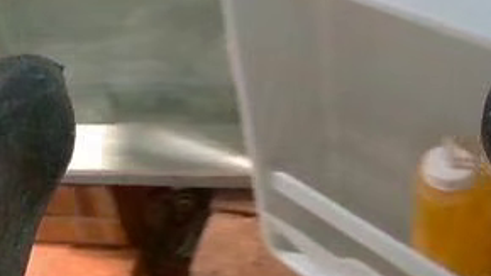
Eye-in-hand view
* **the white cap aperture needed:** 39 millimetres
* **the crisper drawer at column 141, row 46-the white cap closer to camera:** The white cap
